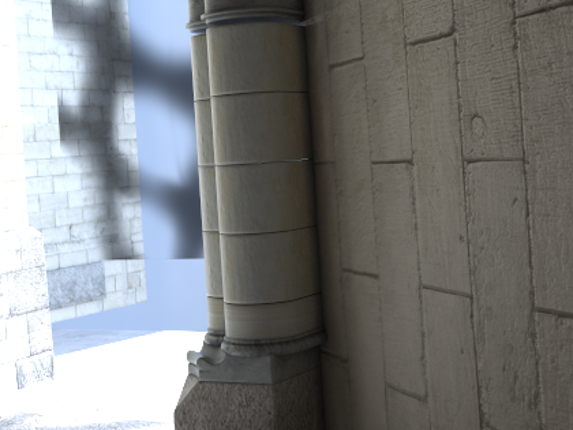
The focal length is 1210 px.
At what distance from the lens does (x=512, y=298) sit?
2953 mm

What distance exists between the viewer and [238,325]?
13.2 feet

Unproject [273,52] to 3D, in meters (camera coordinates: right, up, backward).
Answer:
(-0.04, 0.54, -3.99)

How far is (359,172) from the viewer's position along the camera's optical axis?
3.82m

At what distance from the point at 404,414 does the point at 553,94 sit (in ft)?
4.22

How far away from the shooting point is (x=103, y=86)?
6.51 m

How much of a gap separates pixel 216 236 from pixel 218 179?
27 cm

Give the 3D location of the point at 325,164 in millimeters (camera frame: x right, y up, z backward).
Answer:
(130, 172, -4111)

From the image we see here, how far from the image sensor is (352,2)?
12.4 ft

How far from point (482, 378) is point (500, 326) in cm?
18

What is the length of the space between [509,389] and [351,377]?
1.09 meters

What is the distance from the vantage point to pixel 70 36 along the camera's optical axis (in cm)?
659

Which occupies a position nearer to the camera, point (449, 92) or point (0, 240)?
point (449, 92)

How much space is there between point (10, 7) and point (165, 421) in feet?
7.63

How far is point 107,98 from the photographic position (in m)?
6.51

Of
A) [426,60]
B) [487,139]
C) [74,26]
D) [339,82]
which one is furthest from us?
[74,26]

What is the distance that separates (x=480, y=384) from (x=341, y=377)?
103cm

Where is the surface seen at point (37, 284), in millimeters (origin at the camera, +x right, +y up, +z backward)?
(-1271, -356, -6109)

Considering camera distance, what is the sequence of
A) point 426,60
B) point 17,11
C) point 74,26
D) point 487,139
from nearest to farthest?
point 487,139
point 426,60
point 74,26
point 17,11

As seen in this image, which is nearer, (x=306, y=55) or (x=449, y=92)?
(x=449, y=92)

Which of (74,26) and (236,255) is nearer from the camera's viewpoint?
(236,255)

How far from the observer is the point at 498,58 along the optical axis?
2917 mm

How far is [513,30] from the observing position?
284 centimetres
